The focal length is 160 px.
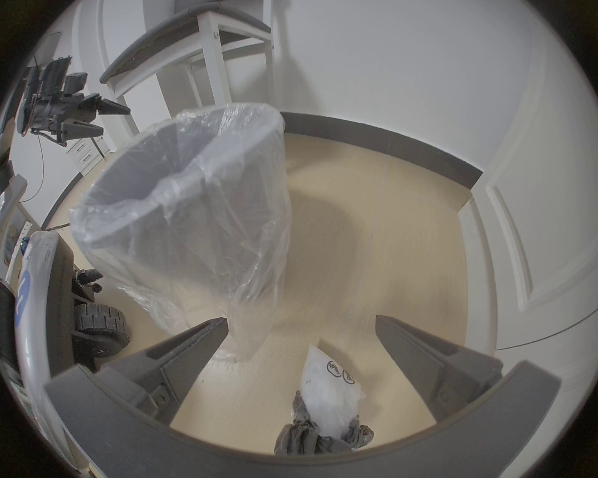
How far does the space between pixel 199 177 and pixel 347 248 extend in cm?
29.5

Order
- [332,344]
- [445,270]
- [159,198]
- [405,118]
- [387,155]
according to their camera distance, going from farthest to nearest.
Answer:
[387,155] > [405,118] > [445,270] > [332,344] > [159,198]

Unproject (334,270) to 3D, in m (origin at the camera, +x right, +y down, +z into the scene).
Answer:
(0.067, 0.057, 0.296)

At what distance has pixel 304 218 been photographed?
36.6 centimetres

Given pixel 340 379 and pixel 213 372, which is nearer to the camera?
pixel 340 379

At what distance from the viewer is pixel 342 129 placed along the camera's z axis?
0.537m

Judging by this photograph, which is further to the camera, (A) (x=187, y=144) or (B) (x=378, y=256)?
(B) (x=378, y=256)

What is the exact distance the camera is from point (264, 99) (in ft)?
1.773

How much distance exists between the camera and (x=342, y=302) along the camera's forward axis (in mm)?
263

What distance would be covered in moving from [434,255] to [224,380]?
483 millimetres

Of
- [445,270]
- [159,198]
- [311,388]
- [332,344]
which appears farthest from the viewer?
[445,270]

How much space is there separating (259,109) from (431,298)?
412mm

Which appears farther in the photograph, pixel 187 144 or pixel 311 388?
pixel 187 144

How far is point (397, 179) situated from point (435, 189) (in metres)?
0.149

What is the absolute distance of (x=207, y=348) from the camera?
0.206 feet

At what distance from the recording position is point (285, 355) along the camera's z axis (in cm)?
21.8

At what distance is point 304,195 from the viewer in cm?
40.9

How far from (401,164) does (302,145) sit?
37.6 cm

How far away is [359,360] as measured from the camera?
209 millimetres

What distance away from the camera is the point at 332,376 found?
0.159 m

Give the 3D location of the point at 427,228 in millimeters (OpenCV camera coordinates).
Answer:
(325, -29, 343)

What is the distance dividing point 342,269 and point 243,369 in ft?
0.796

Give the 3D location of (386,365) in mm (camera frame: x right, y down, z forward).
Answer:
(141, 202, 200)
